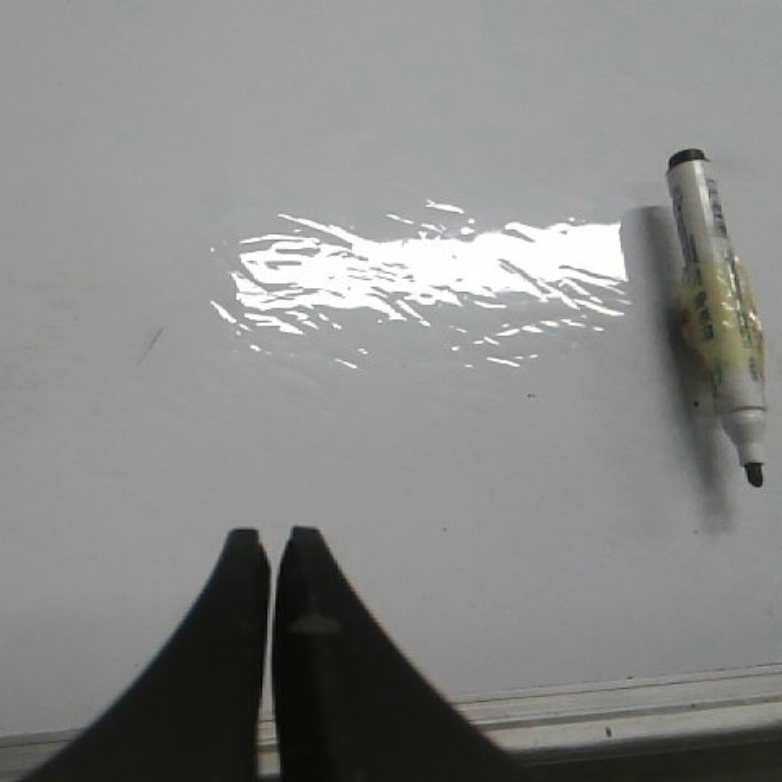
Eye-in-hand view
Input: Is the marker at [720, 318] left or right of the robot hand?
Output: Right.
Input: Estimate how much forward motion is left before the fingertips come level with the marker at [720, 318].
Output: Approximately 6.7 in.
